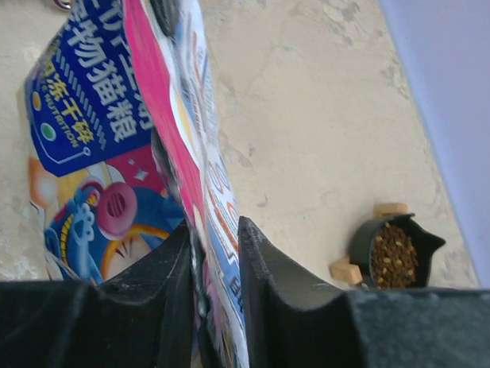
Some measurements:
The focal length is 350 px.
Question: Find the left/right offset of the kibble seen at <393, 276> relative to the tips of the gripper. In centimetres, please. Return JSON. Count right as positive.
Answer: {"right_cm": 25.0}

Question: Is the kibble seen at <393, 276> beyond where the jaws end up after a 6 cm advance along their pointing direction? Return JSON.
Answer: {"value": true}

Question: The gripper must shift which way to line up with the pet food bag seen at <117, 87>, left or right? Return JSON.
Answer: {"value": "left"}

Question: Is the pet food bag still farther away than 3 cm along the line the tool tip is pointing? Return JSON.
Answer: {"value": true}

